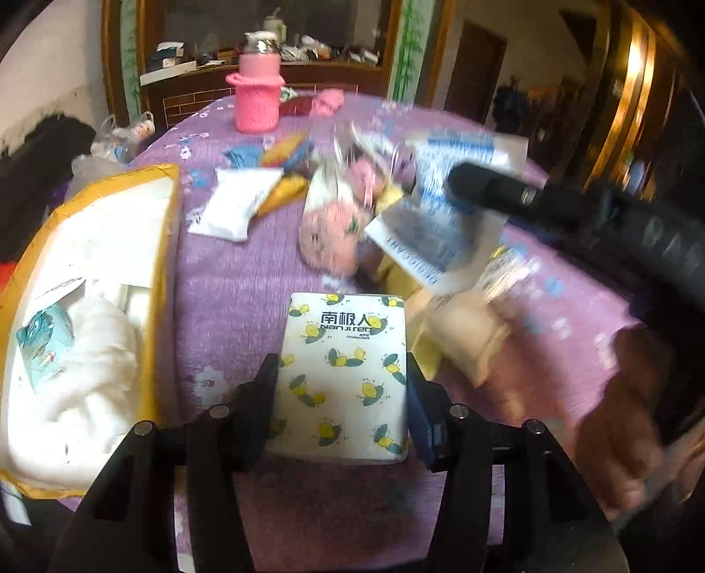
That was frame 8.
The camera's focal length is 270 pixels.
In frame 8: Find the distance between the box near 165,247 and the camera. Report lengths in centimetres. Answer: 15.3
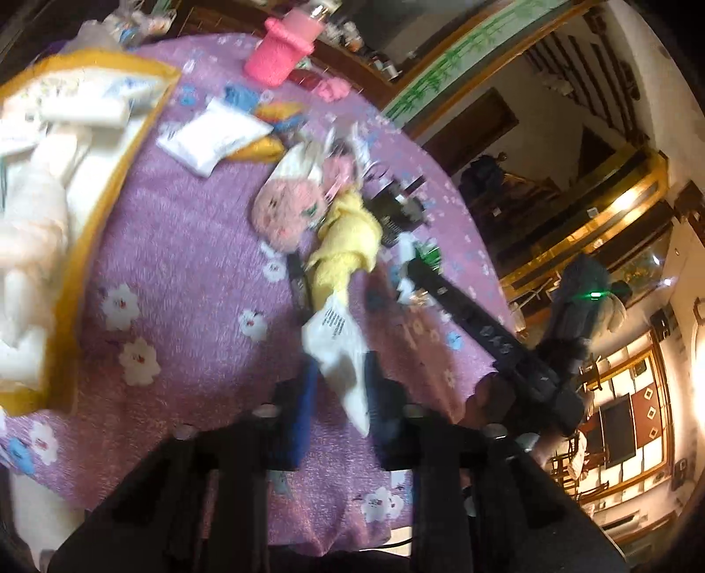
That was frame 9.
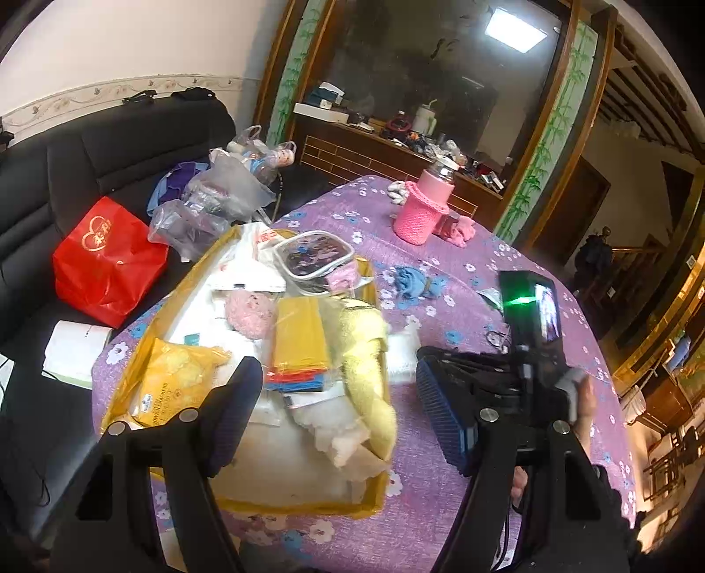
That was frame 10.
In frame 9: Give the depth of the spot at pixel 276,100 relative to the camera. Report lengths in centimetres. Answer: 32.7
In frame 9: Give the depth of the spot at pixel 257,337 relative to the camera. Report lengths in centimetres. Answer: 15.4
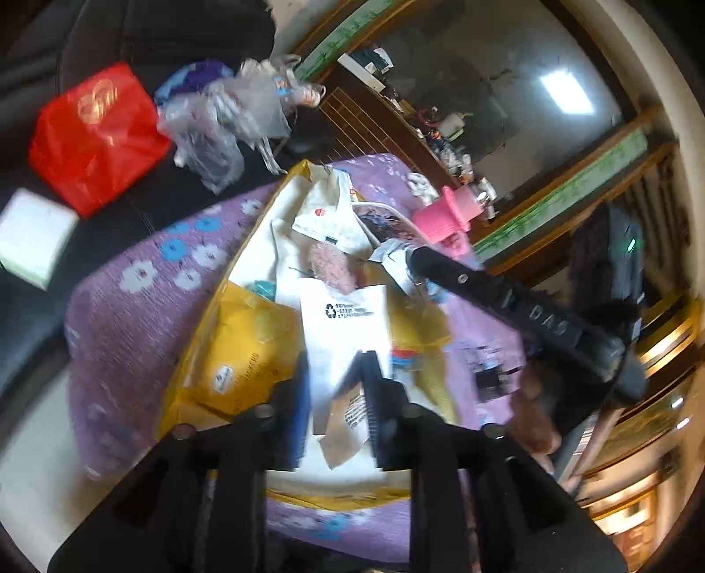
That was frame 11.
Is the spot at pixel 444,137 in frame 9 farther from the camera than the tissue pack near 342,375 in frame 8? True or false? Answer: True
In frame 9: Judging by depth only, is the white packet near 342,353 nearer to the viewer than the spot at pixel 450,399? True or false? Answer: True
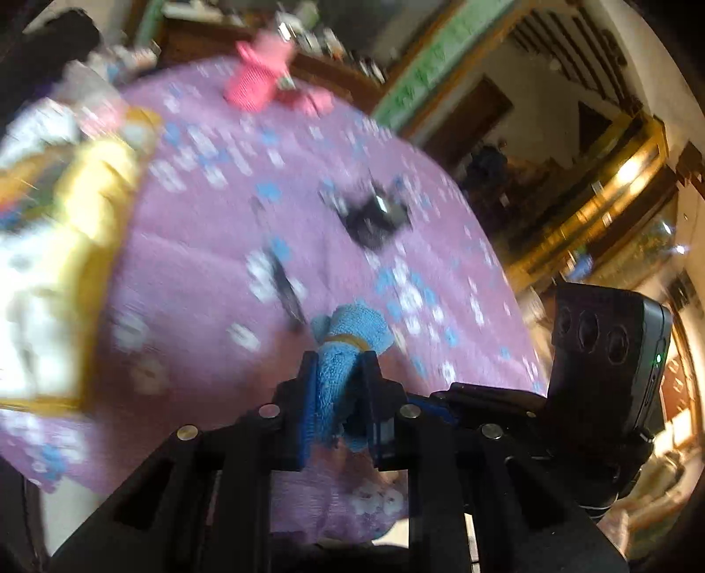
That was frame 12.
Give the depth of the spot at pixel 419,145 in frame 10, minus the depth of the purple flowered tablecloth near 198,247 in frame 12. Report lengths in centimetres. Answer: 92.3
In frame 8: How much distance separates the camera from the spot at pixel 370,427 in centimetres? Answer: 8.8
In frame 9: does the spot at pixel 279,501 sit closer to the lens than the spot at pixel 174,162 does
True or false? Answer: True
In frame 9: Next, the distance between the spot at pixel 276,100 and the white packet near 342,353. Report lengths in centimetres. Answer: 38.1
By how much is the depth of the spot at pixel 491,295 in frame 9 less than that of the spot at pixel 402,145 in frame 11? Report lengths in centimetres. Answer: 61.2
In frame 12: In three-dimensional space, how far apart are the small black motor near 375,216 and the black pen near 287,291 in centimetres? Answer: 13.1
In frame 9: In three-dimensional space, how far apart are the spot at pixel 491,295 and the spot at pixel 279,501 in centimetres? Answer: 54.1
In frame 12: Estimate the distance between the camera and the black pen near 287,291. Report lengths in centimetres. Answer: 22.1
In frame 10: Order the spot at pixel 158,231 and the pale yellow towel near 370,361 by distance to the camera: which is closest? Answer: pale yellow towel near 370,361
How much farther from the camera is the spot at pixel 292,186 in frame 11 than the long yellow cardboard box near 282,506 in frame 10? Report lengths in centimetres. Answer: 11.6
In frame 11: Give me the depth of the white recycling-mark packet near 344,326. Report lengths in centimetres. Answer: 12.7
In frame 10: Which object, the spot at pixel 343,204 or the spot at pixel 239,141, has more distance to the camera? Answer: spot at pixel 239,141
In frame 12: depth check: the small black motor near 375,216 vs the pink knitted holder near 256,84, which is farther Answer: pink knitted holder
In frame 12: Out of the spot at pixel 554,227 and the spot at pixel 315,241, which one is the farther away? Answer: spot at pixel 554,227
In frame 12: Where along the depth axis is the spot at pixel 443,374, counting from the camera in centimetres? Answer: 26.6
